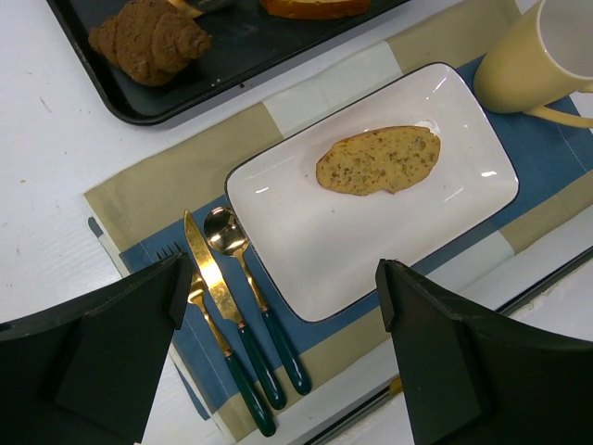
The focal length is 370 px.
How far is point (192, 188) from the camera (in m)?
0.330
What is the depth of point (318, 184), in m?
0.340
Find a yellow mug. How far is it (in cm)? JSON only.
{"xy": [533, 56], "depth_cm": 28.4}
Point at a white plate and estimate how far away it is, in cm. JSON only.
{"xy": [371, 251], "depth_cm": 33.8}
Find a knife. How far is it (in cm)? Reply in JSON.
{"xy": [215, 279], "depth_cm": 32.7}
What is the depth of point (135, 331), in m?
0.107
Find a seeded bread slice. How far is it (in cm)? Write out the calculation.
Location: (379, 160)
Opposite edges: (316, 166), (438, 156)
Span in pixels = √((438 - 316)² + (166 - 156)²) = 122 px
Real span ≈ 10.8 cm
Depth = focal length × real span / span in pixels = 370 × 10.8 / 122 = 32.8 cm
